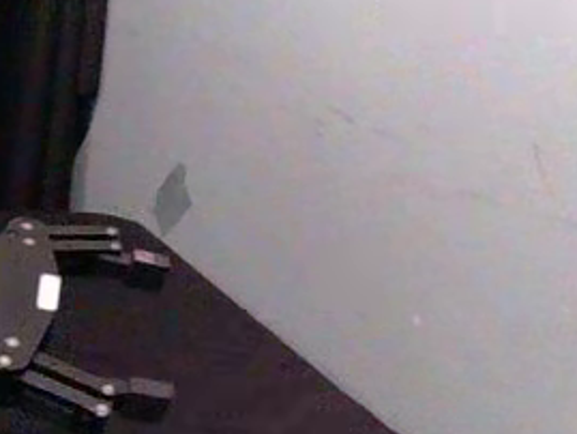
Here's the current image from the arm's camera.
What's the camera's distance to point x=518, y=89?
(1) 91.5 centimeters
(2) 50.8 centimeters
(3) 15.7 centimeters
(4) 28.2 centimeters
(2) 50.8 centimeters
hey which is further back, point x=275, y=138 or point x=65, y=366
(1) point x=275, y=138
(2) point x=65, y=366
(1) point x=275, y=138
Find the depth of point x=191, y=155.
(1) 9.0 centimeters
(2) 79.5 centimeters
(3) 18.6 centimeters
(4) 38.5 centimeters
(2) 79.5 centimeters
